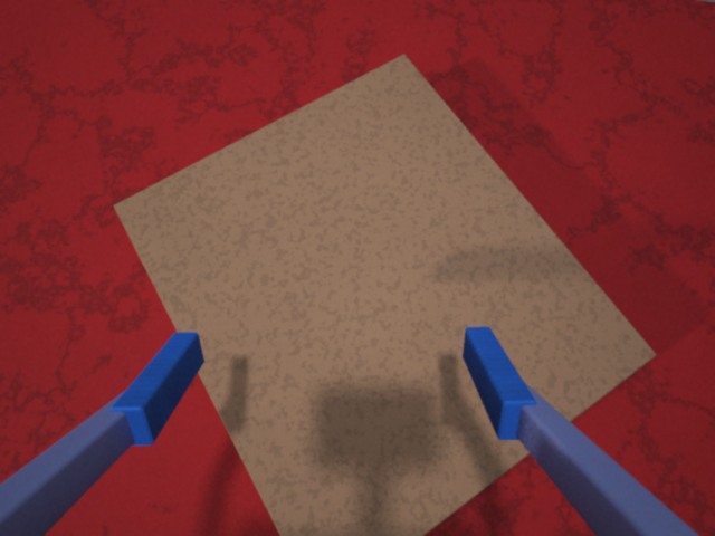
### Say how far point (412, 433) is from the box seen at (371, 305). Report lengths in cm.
6.9

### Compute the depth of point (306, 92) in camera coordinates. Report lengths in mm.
284

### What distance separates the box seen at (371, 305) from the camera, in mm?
202

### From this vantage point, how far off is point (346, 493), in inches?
7.0

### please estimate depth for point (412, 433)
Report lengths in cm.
18.5

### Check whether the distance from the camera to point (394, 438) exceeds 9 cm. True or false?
True

